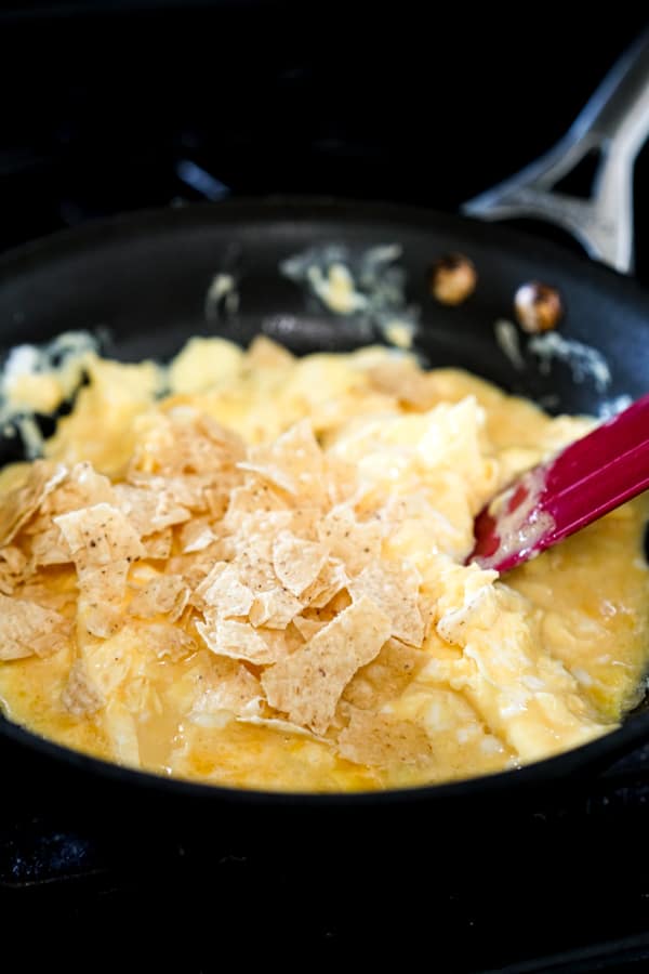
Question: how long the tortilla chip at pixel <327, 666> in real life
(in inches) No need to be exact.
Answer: 2 in

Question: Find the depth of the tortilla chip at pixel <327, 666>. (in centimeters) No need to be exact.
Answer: 51 cm

